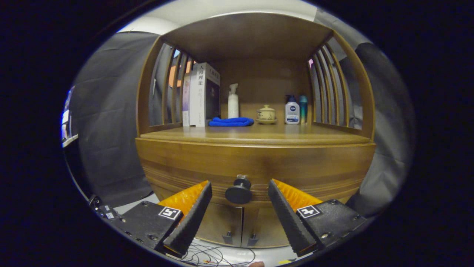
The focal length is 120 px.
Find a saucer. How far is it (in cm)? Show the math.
Location: (265, 121)
Endpoints: (257, 121), (276, 121)
Size in the image = 276 - 257 = 19 px
Actual size: about 7.3 cm
Depth = focal length * actual size / size in the image = 120 * 7.3 / 19 = 46.1 cm
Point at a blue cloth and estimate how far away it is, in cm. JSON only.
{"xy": [236, 121], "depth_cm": 38.8}
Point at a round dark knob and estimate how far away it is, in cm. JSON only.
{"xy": [237, 192], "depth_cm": 13.9}
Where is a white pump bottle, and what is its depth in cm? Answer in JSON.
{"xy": [232, 103], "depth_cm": 47.6}
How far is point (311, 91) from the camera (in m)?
0.436
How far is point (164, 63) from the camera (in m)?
0.798
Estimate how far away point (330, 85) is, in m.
0.285
